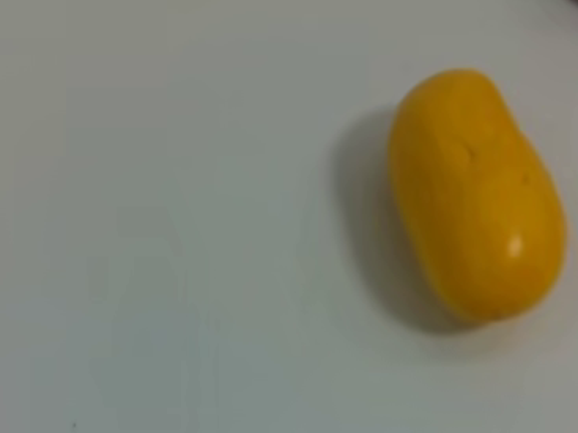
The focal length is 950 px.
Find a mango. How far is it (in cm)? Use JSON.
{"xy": [482, 214], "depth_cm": 35.7}
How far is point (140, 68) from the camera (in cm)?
45.8
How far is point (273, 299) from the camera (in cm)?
39.9
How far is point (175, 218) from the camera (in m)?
0.417
